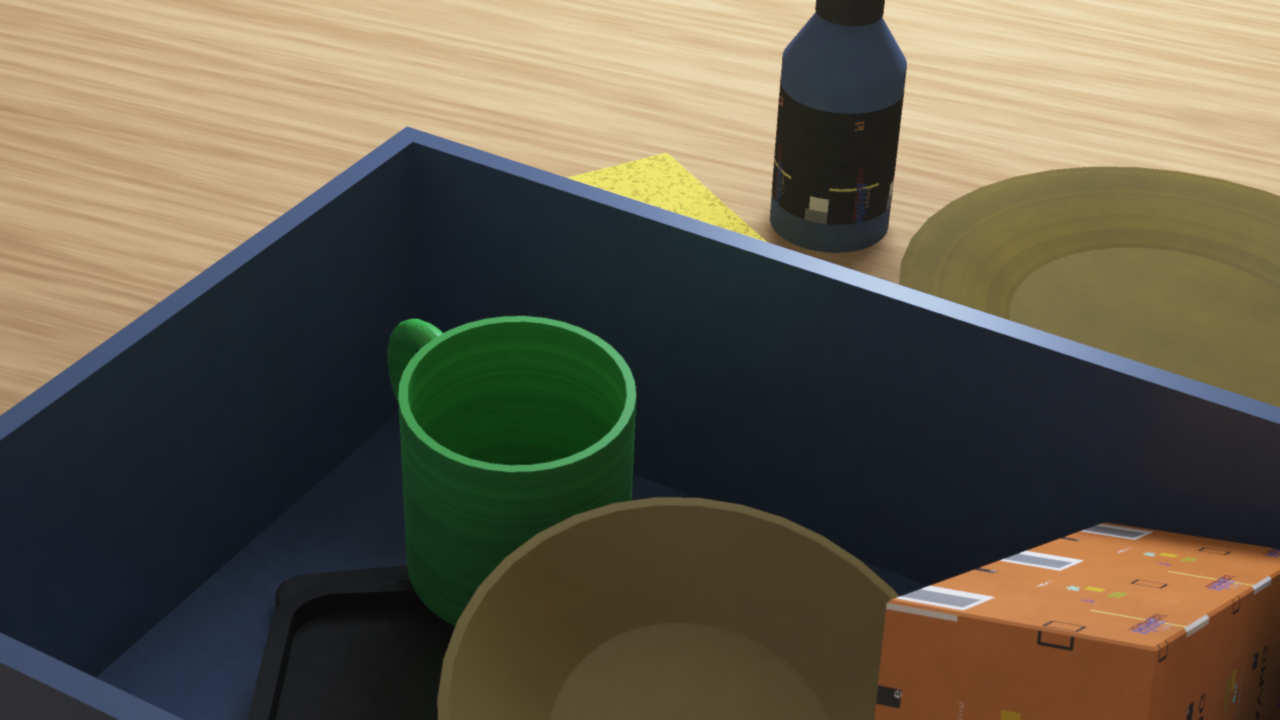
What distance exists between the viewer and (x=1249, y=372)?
35.77 inches

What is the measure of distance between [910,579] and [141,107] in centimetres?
49.1

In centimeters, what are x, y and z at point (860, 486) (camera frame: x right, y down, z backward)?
(8.0, 4.6, -78.4)

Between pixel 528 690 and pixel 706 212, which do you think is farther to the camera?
pixel 706 212

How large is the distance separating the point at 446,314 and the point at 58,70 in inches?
14.19

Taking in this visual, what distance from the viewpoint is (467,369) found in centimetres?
74.1

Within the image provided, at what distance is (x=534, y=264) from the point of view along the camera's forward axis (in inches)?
31.94

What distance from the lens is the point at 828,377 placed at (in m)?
0.766

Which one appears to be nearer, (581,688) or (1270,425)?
(581,688)

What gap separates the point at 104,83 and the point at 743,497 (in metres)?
0.457

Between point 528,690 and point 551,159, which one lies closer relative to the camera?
point 528,690

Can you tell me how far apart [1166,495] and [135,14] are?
0.666 metres

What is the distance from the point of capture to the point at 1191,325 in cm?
93.6

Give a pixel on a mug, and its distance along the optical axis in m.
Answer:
[503,419], 0.762 m

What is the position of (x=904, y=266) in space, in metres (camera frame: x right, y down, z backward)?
(0.115, -0.041, -0.941)

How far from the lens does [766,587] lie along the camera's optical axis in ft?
2.176

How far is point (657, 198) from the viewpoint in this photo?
941 millimetres

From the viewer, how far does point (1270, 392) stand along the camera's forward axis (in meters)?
0.897
